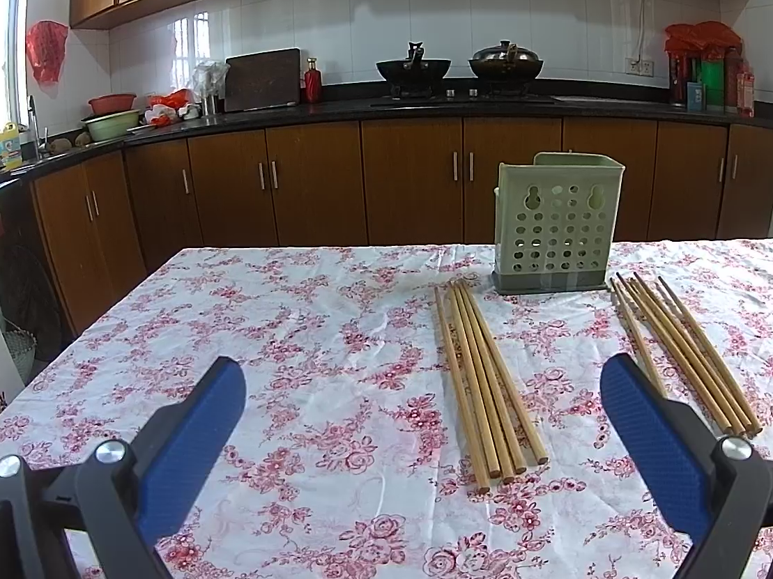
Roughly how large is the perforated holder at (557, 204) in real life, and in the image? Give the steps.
True span ≈ 15.5 cm
Opposite edges: (556, 291), (560, 152)
Span in pixels = √((560 − 556)² + (291 − 152)²) = 139 px
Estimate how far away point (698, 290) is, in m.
0.441
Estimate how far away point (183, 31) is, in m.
1.907
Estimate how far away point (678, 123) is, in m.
1.473
